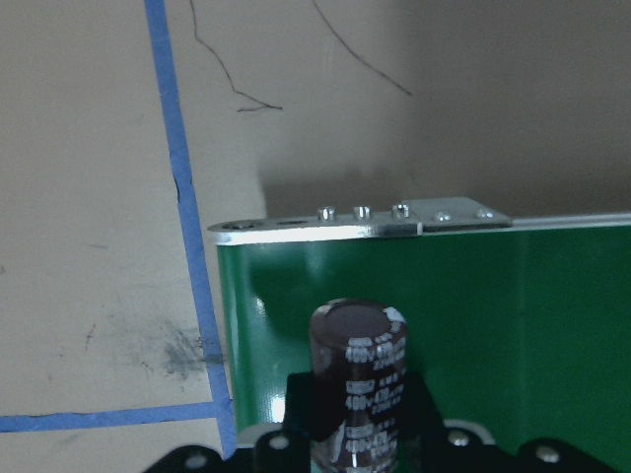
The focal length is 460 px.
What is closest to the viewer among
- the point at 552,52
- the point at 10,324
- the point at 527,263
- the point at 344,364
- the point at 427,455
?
the point at 427,455

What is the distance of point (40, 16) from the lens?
23.0 centimetres

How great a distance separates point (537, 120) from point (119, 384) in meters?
0.269

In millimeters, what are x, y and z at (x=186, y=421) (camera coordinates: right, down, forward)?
(-78, 109, 267)

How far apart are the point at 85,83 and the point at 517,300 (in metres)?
0.230

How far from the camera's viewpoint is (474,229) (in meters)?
0.169

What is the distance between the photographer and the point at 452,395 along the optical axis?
18.2 cm

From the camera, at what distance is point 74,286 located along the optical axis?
0.838 feet

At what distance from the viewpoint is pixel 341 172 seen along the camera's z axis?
0.236m

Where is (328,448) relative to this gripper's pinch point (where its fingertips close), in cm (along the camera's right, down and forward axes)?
(-0.9, 0.9, -1.6)

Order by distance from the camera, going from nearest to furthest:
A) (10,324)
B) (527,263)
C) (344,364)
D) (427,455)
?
(427,455) → (344,364) → (527,263) → (10,324)

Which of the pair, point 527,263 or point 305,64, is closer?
point 527,263

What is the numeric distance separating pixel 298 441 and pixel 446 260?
8.9 centimetres

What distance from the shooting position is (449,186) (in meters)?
0.234

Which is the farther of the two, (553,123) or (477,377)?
(553,123)

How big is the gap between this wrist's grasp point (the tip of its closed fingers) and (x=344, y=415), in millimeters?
22

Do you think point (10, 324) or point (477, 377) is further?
point (10, 324)

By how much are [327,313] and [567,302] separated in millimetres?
94

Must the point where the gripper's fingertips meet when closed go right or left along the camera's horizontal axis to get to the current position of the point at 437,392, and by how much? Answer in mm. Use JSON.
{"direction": "right", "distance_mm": 35}

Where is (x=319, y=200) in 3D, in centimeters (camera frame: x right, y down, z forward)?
(0.0, -1.8, 23.9)

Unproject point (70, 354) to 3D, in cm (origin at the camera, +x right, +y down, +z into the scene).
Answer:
(-14.4, 6.9, 26.3)

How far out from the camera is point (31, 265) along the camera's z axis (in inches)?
10.02

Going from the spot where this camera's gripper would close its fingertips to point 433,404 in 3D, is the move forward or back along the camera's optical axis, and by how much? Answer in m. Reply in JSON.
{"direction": "back", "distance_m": 0.026}

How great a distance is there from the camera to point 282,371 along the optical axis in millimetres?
183

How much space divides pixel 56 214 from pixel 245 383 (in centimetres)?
14.8

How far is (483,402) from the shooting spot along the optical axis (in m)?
0.182
